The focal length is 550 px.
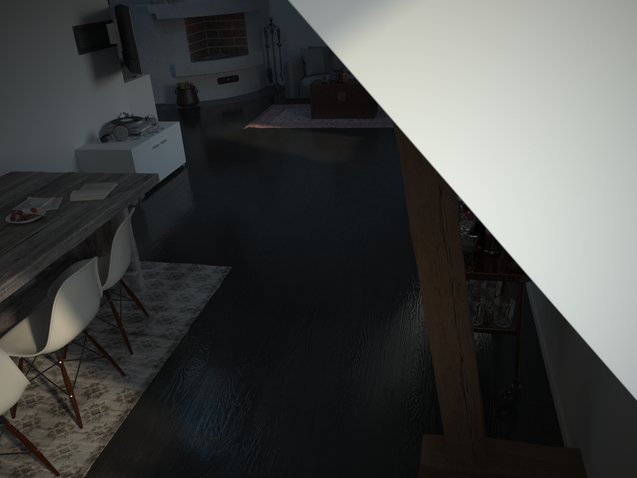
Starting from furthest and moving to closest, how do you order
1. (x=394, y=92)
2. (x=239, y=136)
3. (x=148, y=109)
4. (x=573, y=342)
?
(x=239, y=136), (x=148, y=109), (x=573, y=342), (x=394, y=92)

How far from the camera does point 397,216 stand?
15.5 feet

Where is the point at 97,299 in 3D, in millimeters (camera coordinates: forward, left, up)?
(2722, 1088, -299)

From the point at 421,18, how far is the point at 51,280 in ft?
11.1

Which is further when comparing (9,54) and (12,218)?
(9,54)

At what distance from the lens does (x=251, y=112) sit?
8.65m

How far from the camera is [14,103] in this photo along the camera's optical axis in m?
4.58

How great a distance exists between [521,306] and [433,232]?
0.92 metres

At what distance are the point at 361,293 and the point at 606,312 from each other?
9.15 feet

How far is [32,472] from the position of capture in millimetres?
2437

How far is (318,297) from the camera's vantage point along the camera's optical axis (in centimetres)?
363

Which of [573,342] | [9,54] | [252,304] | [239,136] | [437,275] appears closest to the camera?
[437,275]

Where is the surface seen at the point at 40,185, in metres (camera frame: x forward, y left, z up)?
(3.58, 1.80, 0.34)

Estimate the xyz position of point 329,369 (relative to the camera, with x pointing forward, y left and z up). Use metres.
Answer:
(2.97, -0.06, -0.70)

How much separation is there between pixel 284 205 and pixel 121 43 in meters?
2.66

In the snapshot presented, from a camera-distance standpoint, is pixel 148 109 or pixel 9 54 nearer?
pixel 9 54

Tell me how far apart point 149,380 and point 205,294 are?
874 mm

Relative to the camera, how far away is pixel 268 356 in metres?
3.09

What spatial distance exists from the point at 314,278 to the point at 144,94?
156 inches

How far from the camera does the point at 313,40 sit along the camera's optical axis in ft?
33.2

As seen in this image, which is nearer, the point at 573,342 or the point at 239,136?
the point at 573,342

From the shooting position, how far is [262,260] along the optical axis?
13.6ft

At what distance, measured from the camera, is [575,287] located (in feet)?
2.83
